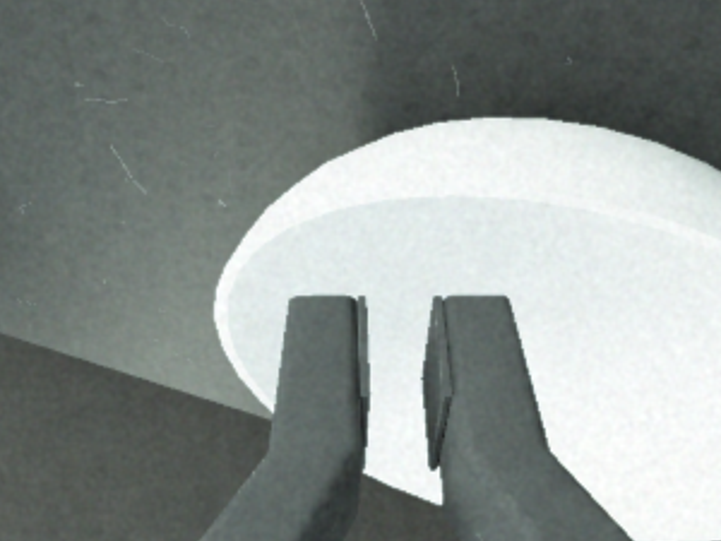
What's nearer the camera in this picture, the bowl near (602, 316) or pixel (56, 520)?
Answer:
The bowl near (602, 316).
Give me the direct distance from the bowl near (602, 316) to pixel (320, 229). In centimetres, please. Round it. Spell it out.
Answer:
Nine centimetres.
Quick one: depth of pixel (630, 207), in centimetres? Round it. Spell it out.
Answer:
Seventeen centimetres.
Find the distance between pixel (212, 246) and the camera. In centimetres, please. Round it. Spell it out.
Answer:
Thirty-one centimetres.
